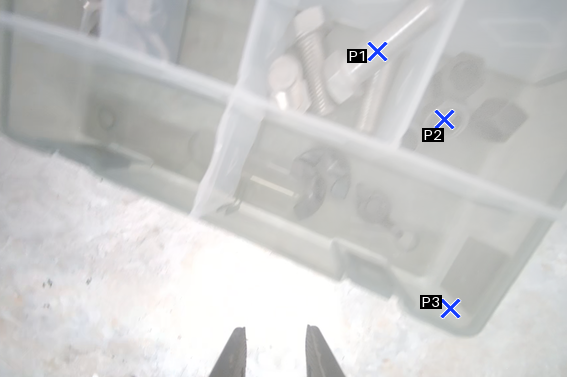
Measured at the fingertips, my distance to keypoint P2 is 0.141 metres.
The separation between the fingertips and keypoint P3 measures 0.104 metres.
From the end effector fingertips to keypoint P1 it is 0.133 metres.
